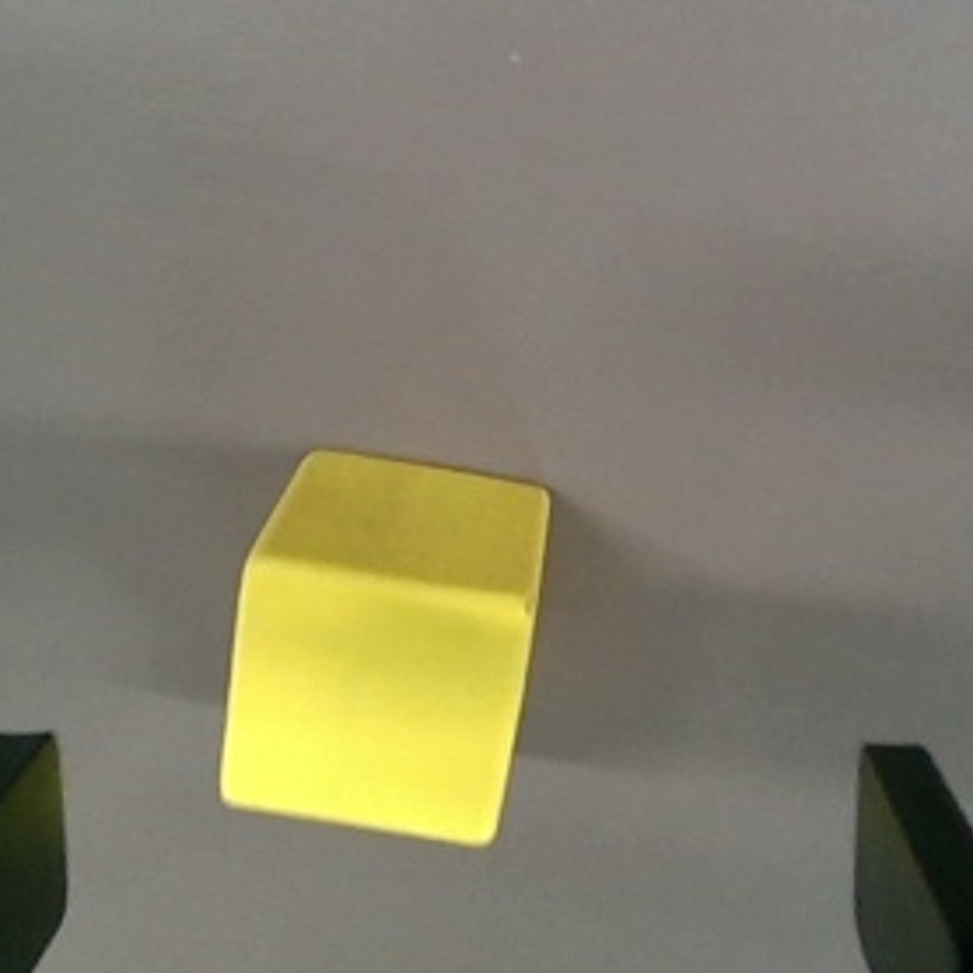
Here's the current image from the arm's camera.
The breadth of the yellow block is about 0.049 m.
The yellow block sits 0.229 m from the camera.
